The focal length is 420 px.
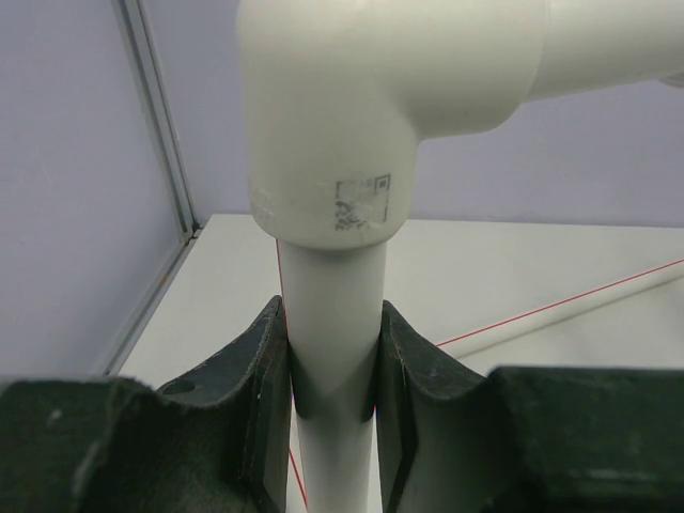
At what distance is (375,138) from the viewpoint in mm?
73

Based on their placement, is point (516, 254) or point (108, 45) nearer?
point (108, 45)

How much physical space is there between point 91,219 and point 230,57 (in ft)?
0.947

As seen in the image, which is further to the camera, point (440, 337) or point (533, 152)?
point (533, 152)

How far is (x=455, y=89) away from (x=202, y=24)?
60.5 cm

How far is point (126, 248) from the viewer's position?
58.7cm

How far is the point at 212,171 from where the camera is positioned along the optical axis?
697mm

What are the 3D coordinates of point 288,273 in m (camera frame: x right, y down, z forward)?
(-0.013, 0.003, 0.098)

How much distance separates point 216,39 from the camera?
22.49 inches

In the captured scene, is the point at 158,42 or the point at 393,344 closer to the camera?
the point at 393,344

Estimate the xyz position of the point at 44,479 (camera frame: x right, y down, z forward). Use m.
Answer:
(-0.022, 0.016, 0.030)

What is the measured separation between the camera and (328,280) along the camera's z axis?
0.309 ft

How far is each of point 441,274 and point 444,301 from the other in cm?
5.7

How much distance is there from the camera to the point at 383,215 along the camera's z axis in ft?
0.270

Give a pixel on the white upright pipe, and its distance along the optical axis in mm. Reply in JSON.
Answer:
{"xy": [332, 310], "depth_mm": 100}

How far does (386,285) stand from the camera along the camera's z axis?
1.923ft

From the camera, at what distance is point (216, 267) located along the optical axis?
620 millimetres

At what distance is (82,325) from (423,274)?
446 millimetres

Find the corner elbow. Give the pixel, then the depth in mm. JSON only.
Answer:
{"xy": [353, 107], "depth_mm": 69}
